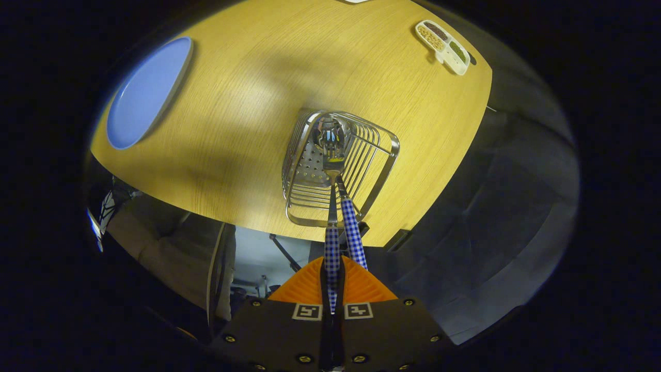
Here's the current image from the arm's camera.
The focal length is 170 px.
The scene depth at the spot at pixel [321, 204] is 10.3 in.
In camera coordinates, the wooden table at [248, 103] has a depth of 6.1 in.
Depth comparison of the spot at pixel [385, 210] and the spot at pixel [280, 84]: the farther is the spot at pixel [385, 210].
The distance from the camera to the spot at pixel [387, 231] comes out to 13.7 in.
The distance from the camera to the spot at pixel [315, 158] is 8.4 in.
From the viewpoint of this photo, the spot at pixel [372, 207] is 11.7 in away.
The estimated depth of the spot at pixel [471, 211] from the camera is 19.9 in.
